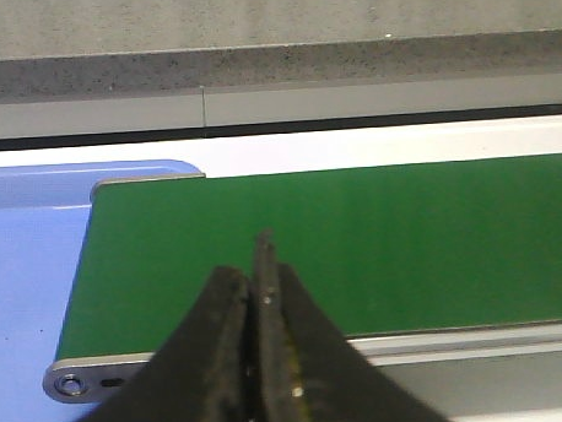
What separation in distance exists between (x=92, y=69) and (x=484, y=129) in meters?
0.378

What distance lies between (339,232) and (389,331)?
79 millimetres

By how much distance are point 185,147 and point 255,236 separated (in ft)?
0.831

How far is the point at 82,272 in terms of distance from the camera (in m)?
0.343

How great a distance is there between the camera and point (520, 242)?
1.193 ft

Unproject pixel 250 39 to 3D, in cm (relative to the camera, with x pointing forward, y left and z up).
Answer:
(55.1, 2.8, 16.0)

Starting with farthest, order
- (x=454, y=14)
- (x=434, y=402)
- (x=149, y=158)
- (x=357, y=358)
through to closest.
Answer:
(x=454, y=14) > (x=149, y=158) > (x=434, y=402) > (x=357, y=358)

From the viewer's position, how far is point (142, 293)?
0.330 metres

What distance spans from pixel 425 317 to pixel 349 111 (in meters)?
0.322

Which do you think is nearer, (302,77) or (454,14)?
(302,77)

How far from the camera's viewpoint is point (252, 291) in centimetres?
11.0

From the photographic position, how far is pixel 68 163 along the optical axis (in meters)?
0.496

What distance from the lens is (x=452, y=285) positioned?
336mm

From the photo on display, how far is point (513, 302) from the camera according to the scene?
0.327m

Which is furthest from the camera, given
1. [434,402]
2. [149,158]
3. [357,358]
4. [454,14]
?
[454,14]

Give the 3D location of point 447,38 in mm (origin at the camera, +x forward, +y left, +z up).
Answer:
(557, -154, 160)

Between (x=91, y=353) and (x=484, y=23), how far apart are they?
47.0 centimetres

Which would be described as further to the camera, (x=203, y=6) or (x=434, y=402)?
(x=203, y=6)

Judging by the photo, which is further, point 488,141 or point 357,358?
point 488,141

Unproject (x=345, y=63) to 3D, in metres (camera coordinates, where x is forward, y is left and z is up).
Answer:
(0.559, -0.060, 0.139)

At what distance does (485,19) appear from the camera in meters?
0.588

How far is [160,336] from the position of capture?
30.7cm

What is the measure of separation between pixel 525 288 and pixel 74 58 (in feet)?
1.336
